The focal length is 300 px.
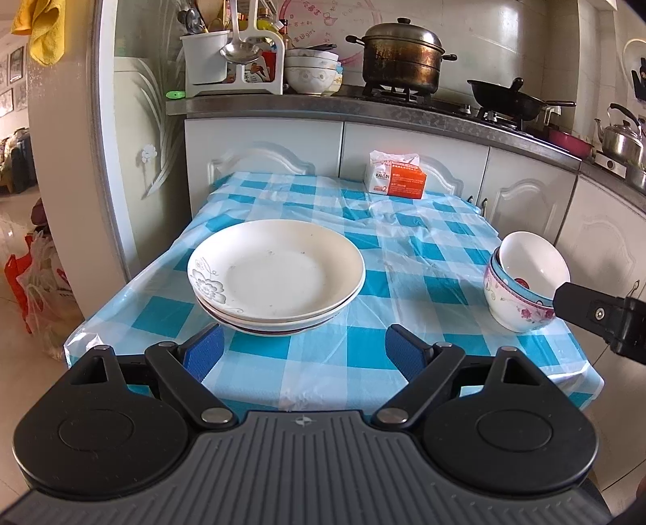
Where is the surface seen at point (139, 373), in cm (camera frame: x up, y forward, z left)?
(-3.7, 8.0, 5.5)

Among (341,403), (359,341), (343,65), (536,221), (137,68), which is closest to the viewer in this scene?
(341,403)

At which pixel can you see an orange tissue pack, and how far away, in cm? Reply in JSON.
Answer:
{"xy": [398, 178], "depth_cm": 63.7}

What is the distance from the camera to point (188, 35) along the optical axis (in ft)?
1.549

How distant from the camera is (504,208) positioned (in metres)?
0.749

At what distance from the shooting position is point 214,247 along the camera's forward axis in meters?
0.338

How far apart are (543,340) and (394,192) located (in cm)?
44.4

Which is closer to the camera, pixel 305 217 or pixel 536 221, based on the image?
pixel 305 217

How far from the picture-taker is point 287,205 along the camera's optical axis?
570mm

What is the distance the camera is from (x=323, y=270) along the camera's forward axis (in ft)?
1.122

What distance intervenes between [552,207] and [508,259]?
64.9 centimetres

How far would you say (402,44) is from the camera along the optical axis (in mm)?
679

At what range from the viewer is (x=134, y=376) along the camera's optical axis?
80 millimetres

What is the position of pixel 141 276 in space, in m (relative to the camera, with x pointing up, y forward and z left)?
(-0.027, 0.350, 0.223)

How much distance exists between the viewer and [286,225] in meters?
0.368

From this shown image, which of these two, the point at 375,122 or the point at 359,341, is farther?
the point at 375,122

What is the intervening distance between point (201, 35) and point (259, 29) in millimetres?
145

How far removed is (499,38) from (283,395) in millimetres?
1489
